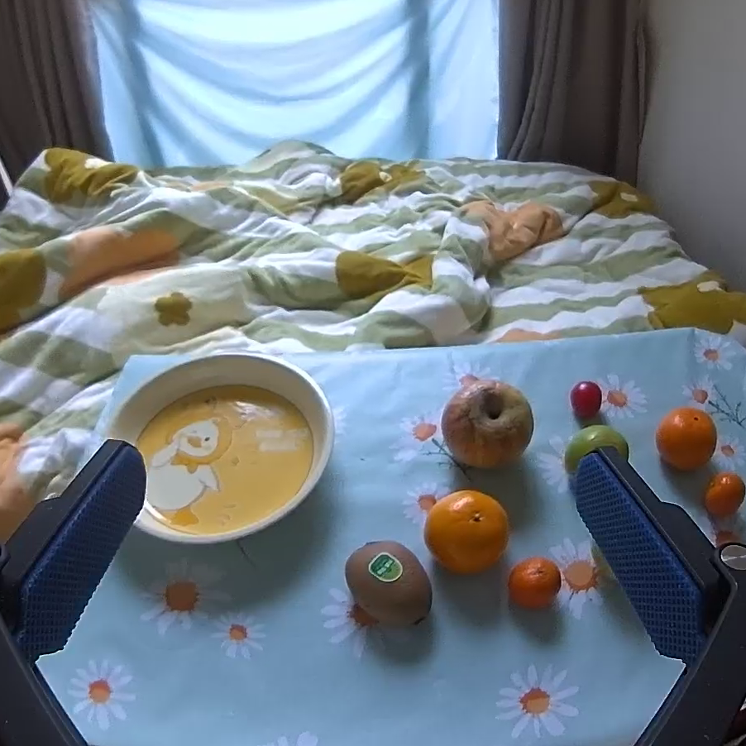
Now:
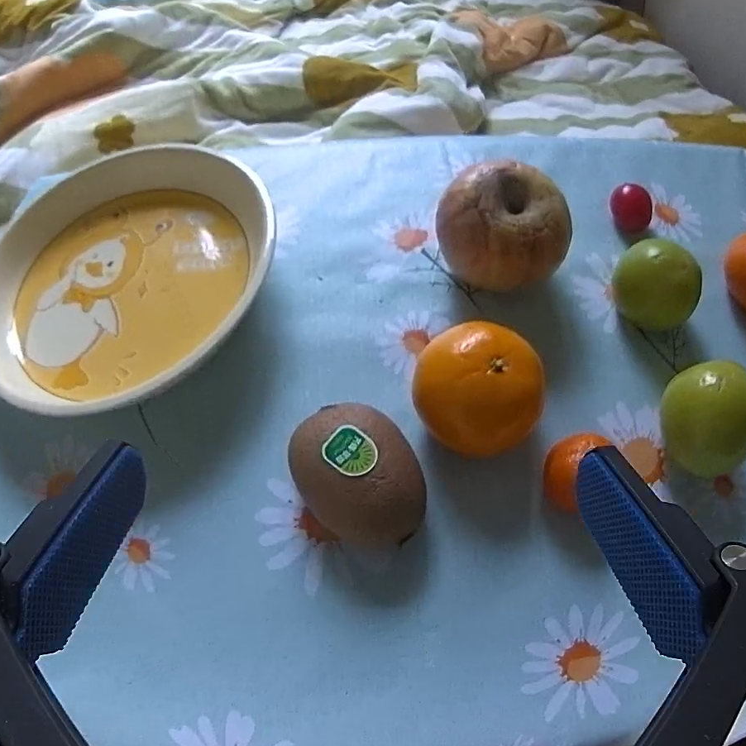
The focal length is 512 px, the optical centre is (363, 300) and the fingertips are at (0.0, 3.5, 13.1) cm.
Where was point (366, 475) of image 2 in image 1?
[396, 581]
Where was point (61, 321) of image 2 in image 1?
[172, 477]
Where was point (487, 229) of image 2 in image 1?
[474, 431]
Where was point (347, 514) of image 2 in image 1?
[383, 605]
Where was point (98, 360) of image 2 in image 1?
[204, 507]
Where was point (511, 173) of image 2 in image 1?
[492, 391]
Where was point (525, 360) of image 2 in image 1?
[495, 513]
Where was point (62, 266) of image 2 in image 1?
[168, 436]
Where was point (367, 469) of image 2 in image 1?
[396, 577]
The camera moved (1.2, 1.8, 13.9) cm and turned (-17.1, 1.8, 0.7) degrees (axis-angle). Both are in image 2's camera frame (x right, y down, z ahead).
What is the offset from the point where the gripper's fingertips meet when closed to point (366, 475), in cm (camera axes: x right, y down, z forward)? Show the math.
Same point in image 1: (396, 581)
Lens distortion: too large to triangulate
Depth by eye ≈ 18.6 cm
Right of the camera ≈ 0.1 cm
Down from the camera ≈ 6.6 cm
From the fingertips = (right, down, depth) − fingertips = (0.1, 6.6, 18.6) − (0.0, 3.5, 13.1) = (0.1, 3.1, 5.5) cm
Is that point where the fingertips would close? no
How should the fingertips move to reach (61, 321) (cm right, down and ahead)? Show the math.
Same point in image 1: (172, 477)
Lens distortion: too large to triangulate
Depth by eye ≈ 26.9 cm
Right of the camera ≈ -18.2 cm
Down from the camera ≈ 1.3 cm
From the fingertips = (right, down, depth) − fingertips = (-18.2, 1.3, 26.9) − (0.0, 3.5, 13.1) = (-18.2, -2.2, 13.8) cm
Is that point where the fingertips would close? no
